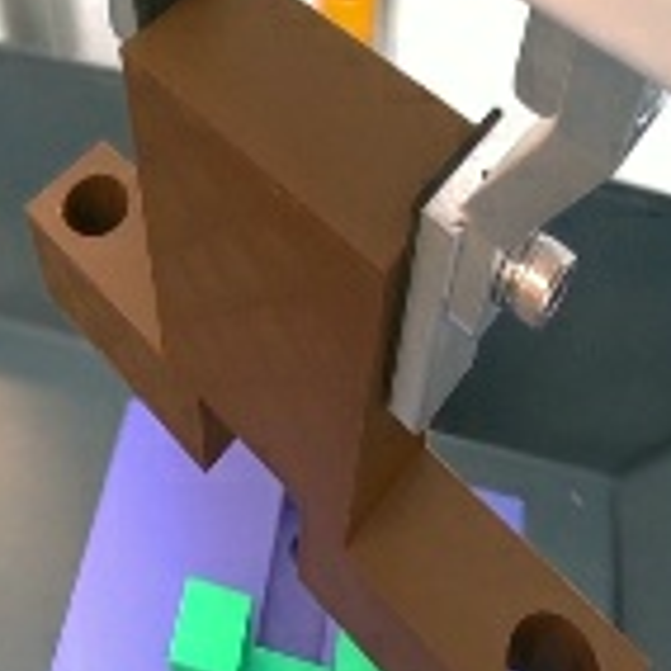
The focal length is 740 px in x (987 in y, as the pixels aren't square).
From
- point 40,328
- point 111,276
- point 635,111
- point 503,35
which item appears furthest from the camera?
point 40,328

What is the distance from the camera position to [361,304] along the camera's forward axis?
4.61 inches

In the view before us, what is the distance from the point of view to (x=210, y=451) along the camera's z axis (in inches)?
8.06

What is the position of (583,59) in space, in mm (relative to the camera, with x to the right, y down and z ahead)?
(29, -25, 94)

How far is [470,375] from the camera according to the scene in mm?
479

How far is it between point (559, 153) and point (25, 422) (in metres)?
0.442

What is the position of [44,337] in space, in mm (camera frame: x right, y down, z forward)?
(-205, 1, 502)

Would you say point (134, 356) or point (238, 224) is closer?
point (238, 224)

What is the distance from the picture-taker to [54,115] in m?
0.422

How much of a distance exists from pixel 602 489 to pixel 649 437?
0.039 meters

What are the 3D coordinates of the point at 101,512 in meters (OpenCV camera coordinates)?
(-0.128, 0.073, 0.388)

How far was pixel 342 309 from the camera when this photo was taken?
0.399ft

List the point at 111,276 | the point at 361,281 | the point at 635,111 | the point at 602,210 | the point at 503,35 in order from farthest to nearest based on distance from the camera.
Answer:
1. the point at 503,35
2. the point at 602,210
3. the point at 111,276
4. the point at 361,281
5. the point at 635,111

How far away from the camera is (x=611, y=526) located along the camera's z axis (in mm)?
482

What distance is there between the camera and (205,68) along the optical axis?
0.129 meters

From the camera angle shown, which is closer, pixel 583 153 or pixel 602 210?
pixel 583 153

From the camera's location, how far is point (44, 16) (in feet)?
1.531

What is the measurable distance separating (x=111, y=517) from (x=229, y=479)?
6.7cm

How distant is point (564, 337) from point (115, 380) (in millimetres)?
289

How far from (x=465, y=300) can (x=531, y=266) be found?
0.034 ft

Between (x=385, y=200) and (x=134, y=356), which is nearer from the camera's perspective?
(x=385, y=200)

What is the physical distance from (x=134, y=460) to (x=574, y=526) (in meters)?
0.276

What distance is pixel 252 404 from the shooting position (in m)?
0.162
